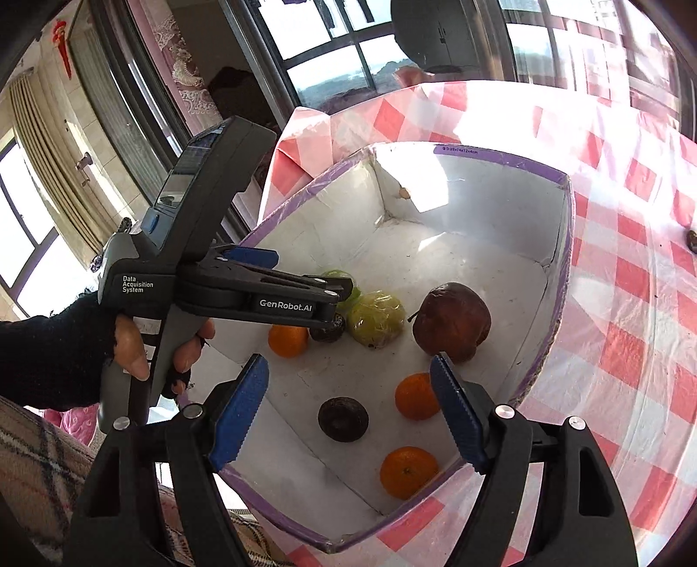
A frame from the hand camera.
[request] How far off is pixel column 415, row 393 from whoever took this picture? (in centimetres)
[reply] 18.4 centimetres
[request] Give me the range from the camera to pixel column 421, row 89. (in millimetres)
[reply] 349 millimetres
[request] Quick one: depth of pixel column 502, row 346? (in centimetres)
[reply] 20.6 centimetres
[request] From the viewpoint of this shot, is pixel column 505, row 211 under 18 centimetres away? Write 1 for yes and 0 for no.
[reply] 0
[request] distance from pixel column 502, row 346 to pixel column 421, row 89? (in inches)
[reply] 16.3 inches
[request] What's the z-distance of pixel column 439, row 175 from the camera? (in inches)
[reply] 10.7 inches
